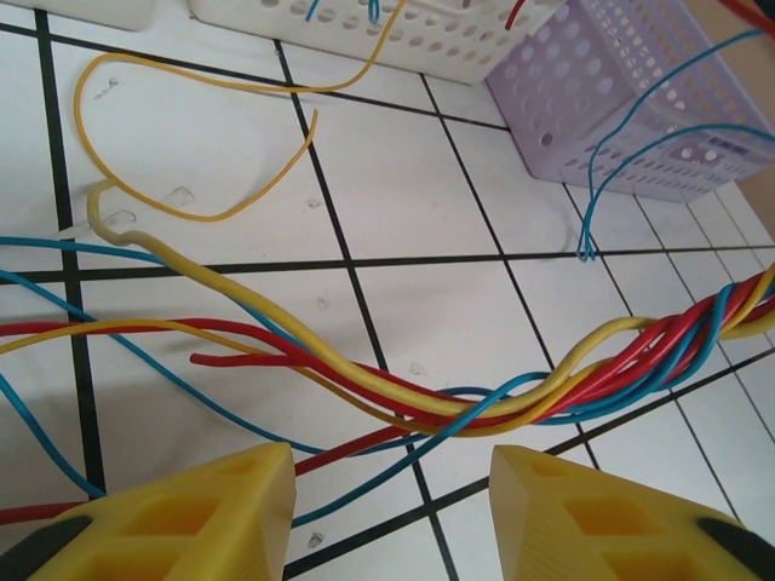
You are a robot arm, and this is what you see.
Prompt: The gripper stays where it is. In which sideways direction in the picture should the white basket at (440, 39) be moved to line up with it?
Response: left

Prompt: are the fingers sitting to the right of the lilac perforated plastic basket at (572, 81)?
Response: no

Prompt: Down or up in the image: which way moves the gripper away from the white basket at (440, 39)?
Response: down

